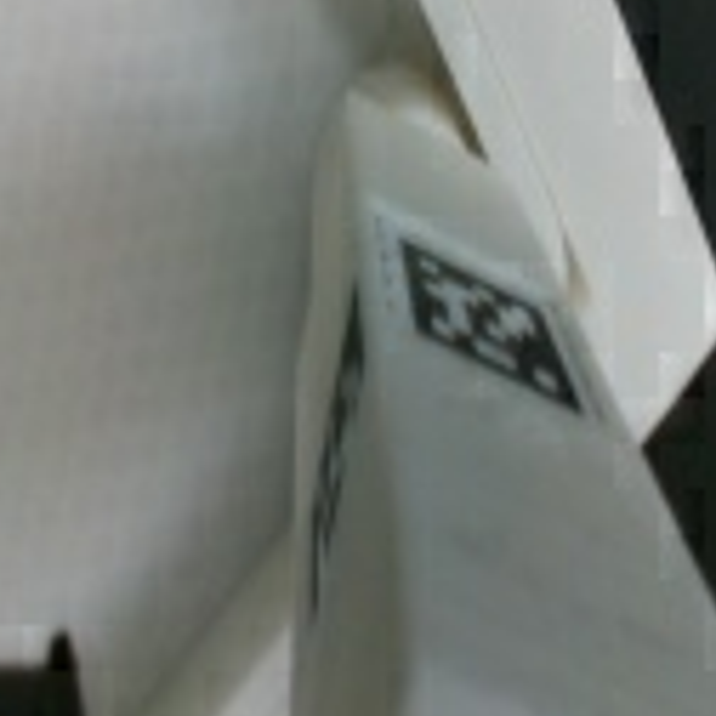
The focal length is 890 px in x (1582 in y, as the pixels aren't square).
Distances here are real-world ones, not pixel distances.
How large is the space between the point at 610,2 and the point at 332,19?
5.5cm

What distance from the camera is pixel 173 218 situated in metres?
0.184

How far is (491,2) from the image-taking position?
152mm

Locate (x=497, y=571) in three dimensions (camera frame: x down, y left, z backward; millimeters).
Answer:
(9, -10, -65)

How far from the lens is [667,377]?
0.552ft

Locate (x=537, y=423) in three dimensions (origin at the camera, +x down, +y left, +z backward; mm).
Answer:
(4, -17, -87)

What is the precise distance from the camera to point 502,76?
155 millimetres

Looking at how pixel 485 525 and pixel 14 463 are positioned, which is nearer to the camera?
pixel 485 525

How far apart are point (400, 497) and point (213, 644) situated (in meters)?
0.137

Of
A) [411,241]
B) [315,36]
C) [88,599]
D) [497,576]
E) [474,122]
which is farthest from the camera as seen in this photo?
[88,599]

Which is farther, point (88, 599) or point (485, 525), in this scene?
point (88, 599)

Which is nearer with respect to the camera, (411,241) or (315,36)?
(411,241)

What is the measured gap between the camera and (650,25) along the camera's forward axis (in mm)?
183

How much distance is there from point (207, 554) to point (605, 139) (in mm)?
98

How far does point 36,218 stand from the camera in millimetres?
182

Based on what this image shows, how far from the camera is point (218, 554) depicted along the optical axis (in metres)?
0.199

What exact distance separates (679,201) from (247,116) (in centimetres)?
8.4

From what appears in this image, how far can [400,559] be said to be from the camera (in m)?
0.062

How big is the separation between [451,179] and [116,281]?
0.079 metres

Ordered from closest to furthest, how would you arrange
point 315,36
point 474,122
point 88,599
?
point 474,122, point 315,36, point 88,599

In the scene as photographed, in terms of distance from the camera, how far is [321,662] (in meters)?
0.087

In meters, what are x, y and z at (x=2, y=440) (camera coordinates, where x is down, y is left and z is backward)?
(0.009, 0.074, -0.191)

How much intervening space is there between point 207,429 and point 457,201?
7.9 cm
